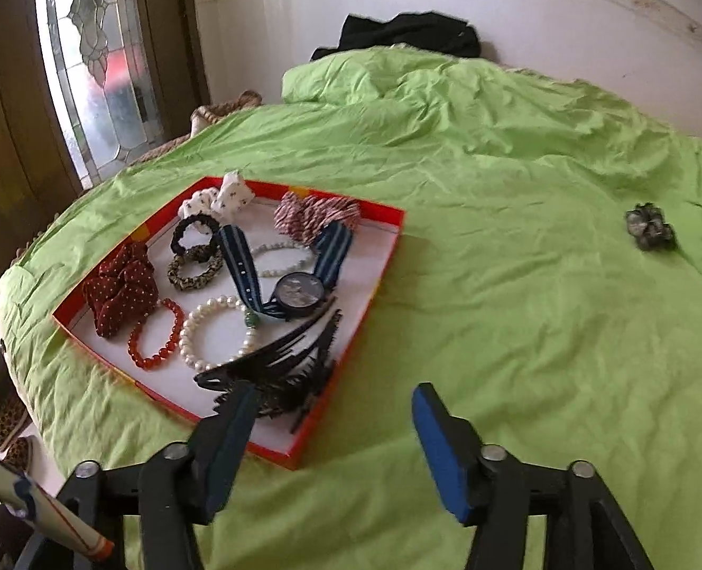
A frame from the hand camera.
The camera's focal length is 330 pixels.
The distance between the lens and the spot at x=142, y=76 is 754 millimetres.
From the viewpoint of this photo, the white dotted scrunchie near x=224, y=197 is 312 millimetres away.
Measured from the camera, the spot at x=169, y=262 is 292 millimetres away.
